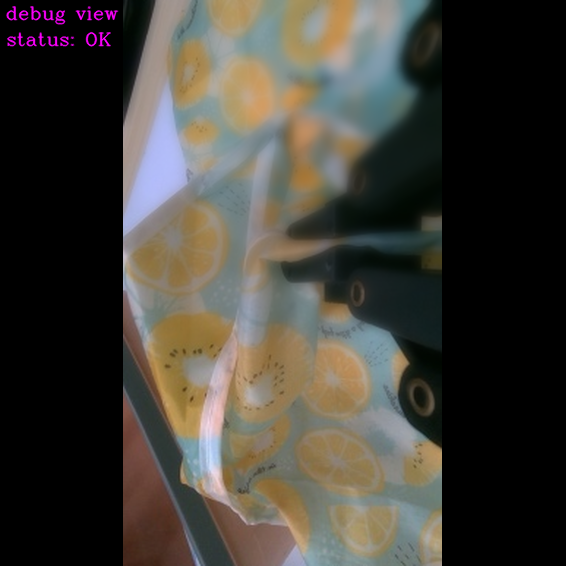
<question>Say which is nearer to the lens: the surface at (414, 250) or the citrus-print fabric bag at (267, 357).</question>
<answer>the surface at (414, 250)</answer>
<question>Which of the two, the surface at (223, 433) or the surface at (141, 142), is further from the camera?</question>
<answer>the surface at (141, 142)</answer>
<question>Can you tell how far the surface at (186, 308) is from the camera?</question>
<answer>12.5 centimetres</answer>
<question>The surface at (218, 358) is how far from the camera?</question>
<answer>12.4 centimetres</answer>
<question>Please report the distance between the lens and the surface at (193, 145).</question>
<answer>20.1 centimetres</answer>
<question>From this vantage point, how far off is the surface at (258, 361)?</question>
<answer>11.2 centimetres</answer>
